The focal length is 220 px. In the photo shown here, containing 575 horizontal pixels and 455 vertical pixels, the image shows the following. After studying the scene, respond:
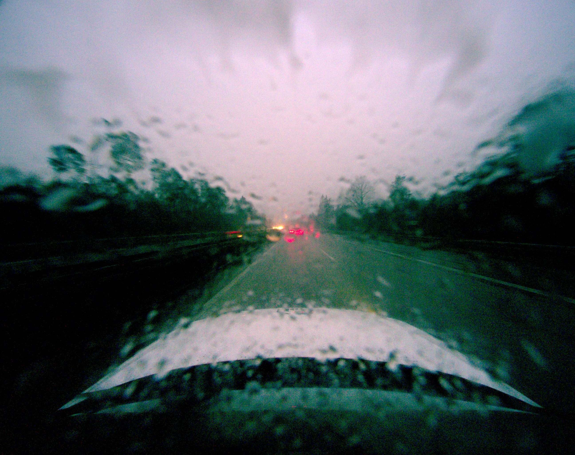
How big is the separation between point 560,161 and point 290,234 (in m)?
31.0

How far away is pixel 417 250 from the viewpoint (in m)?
18.2

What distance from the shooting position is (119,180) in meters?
36.9

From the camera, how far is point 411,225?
18436 millimetres

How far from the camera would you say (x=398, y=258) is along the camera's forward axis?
18.6 meters

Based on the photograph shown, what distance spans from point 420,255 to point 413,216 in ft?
10.9

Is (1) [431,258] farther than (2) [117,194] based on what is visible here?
No

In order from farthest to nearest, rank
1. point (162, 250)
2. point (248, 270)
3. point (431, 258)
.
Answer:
point (431, 258) → point (248, 270) → point (162, 250)

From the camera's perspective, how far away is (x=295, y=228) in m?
25.5

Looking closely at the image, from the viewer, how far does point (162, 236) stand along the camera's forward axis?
21.1 ft

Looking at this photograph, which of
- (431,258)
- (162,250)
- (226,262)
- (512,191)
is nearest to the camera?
(162,250)

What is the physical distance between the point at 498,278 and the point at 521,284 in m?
0.65

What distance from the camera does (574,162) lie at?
917 inches

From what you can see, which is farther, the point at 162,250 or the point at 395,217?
the point at 395,217

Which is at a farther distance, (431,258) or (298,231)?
(298,231)

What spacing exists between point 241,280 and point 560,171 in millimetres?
36908

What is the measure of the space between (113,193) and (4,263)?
42.6 m

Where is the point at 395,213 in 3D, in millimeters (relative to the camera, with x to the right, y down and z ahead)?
(9106, -1129, 18904)

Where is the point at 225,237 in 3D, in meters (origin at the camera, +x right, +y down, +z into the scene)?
(-3.60, 0.59, 11.67)

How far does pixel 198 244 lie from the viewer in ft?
30.3

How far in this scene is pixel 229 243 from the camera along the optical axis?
1196cm

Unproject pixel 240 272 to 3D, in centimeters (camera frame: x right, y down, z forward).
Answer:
(-177, 155, 741)

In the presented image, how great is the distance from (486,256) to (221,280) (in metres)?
12.5
